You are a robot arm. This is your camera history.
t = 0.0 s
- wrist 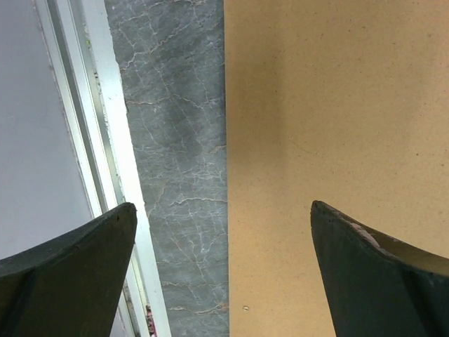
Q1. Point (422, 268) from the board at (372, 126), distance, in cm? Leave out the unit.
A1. 12

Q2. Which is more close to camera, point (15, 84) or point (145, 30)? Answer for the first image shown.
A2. point (145, 30)

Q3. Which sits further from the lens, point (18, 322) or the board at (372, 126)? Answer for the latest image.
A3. board at (372, 126)

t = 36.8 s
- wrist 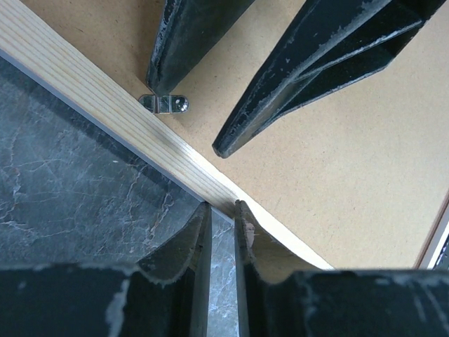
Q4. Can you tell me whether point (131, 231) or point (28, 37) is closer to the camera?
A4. point (28, 37)

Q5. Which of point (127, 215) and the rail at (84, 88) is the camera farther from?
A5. point (127, 215)

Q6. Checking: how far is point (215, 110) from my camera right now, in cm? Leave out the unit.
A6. 15

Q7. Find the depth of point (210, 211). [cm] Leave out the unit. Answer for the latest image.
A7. 13

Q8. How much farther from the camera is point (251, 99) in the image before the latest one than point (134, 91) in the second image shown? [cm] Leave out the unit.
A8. 6

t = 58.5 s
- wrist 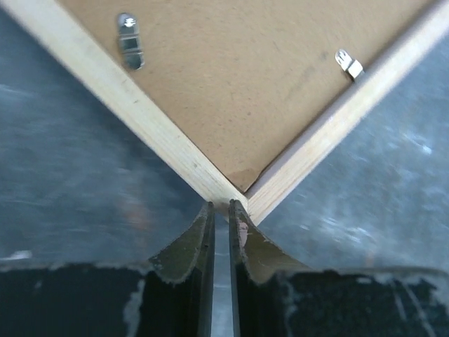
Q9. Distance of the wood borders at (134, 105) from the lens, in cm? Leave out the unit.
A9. 12

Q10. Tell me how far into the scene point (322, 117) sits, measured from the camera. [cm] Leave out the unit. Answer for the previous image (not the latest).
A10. 19

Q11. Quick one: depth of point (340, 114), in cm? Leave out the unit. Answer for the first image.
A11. 17

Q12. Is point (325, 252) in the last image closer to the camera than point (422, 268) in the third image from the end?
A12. no

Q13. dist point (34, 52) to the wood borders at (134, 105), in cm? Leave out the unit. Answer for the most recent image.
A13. 5

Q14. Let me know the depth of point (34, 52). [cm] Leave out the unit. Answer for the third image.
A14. 13

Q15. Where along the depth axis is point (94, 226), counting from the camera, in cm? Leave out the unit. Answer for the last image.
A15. 15

